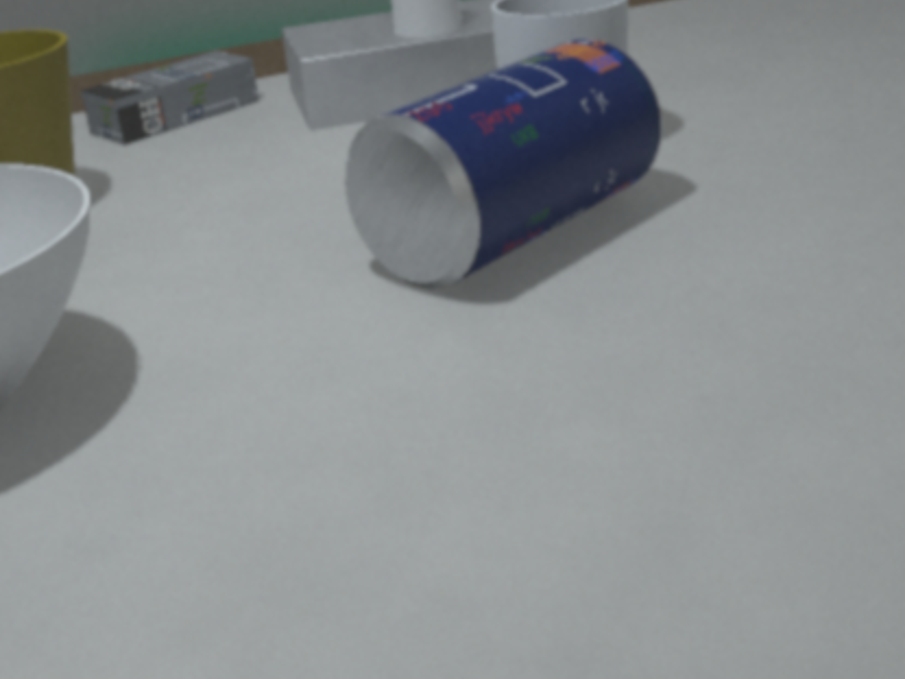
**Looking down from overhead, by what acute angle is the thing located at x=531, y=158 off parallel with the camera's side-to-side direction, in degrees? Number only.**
48

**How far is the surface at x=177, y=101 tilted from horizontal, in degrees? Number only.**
90

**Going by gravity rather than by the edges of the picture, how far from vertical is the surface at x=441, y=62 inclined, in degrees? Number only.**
0

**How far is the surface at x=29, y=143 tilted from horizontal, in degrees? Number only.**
81

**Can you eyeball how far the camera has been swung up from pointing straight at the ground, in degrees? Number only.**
62

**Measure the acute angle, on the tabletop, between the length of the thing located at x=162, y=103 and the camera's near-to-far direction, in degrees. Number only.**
48

